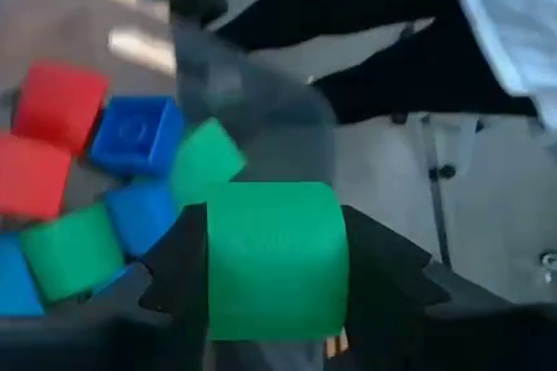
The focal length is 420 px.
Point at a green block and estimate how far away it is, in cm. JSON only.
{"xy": [70, 249], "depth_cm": 17.2}
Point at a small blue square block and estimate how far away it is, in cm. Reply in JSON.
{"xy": [141, 129], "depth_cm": 18.0}
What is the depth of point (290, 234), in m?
0.086
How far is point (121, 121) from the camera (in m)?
0.185
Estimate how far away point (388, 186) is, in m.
1.705
